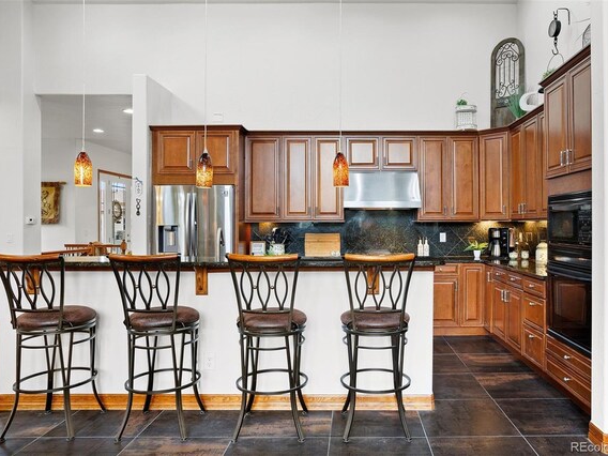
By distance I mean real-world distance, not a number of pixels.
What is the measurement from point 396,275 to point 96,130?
5992mm

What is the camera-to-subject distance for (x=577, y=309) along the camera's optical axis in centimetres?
292

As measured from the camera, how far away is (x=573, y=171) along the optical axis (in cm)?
303

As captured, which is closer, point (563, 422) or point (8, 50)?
point (563, 422)

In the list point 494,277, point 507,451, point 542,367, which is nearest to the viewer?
point 507,451

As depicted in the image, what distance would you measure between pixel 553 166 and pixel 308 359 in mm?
2355

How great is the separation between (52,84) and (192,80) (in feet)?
5.55

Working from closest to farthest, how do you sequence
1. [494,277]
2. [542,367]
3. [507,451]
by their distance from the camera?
[507,451] < [542,367] < [494,277]

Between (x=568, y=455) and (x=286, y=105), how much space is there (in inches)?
176

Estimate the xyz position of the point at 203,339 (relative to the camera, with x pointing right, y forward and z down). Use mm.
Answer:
(-707, 3062, 789)

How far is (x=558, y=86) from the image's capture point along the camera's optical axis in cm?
332

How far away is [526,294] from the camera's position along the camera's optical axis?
3.86 m

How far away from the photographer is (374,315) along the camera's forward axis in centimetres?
261

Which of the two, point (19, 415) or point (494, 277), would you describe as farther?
point (494, 277)

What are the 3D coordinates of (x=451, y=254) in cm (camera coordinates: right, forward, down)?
(187, 556, 33)

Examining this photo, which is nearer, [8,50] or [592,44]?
[592,44]

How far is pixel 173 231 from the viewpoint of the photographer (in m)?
4.81

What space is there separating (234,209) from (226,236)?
1.04 feet

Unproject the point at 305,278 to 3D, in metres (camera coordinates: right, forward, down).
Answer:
(0.01, 3.07, 0.36)

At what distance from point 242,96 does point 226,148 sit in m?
0.91

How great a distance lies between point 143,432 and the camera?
106 inches

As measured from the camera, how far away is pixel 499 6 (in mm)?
5455

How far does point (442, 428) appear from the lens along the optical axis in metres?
2.77
